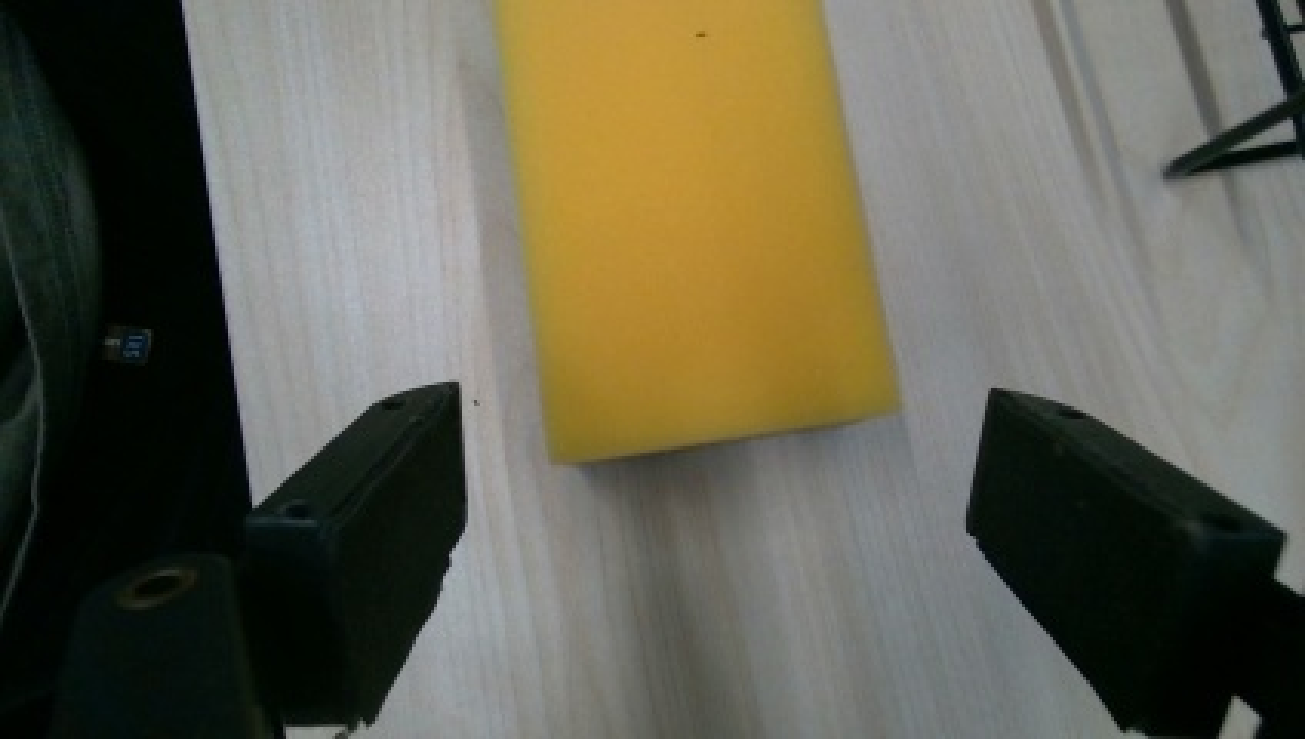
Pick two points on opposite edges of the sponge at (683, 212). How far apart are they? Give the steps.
Real span ~ 6.8 cm
Endpoints: (524, 233), (857, 191)
Span in pixels = sqrt((857 - 524)**2 + (233 - 191)**2) = 336 px
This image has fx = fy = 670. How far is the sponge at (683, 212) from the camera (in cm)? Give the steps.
Distance = focal length * real span / span in pixels = 670 * 6.8 / 336 = 13.6 cm
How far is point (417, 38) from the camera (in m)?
0.17
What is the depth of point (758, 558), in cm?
15.9
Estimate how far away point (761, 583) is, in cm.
15.8
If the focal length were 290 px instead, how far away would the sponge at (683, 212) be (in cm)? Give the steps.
Distance = focal length * real span / span in pixels = 290 * 6.8 / 336 = 5.9 cm
